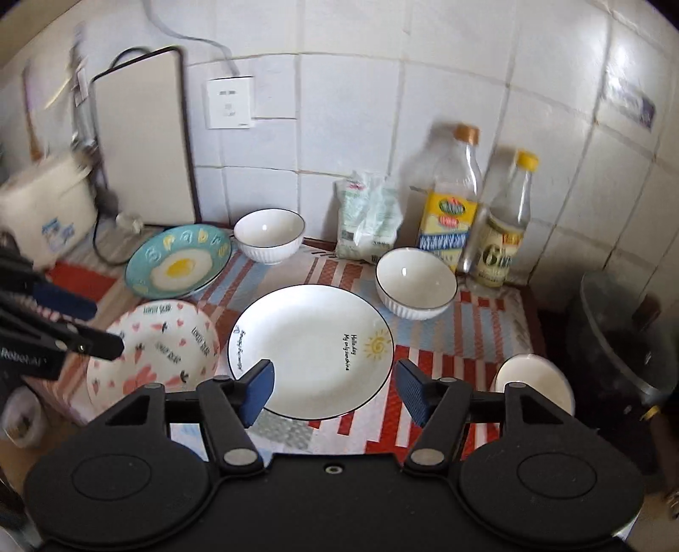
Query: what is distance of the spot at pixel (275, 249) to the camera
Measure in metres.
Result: 0.467 m
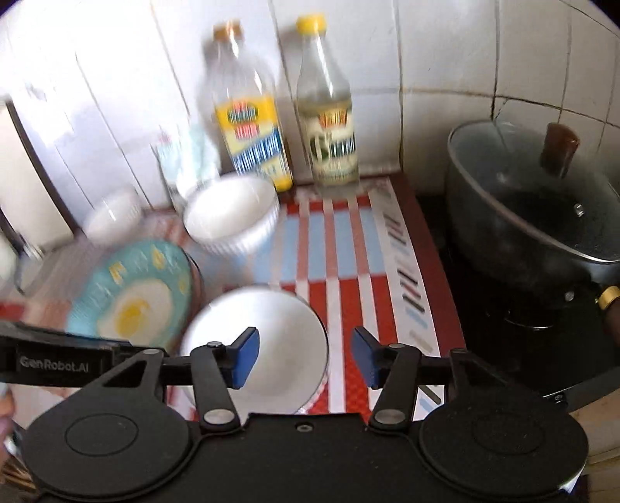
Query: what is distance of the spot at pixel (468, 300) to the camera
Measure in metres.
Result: 0.285 m
